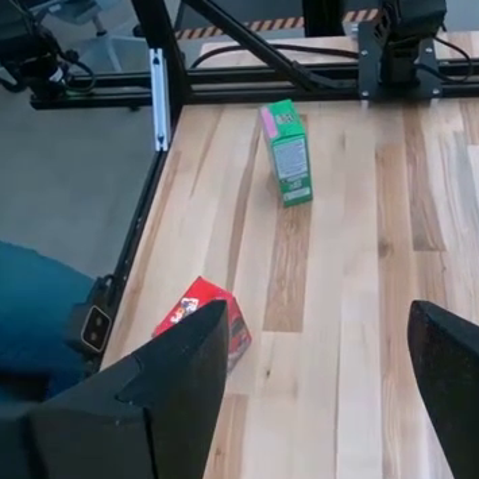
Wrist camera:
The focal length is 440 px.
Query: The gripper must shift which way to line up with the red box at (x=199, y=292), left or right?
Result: left
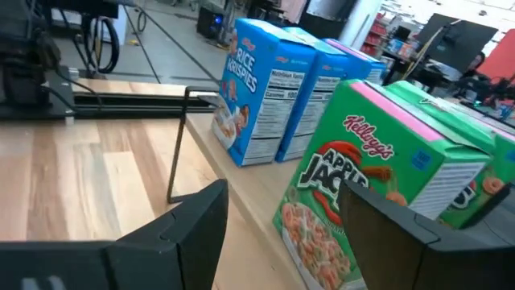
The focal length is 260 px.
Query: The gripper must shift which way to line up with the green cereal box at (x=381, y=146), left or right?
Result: right
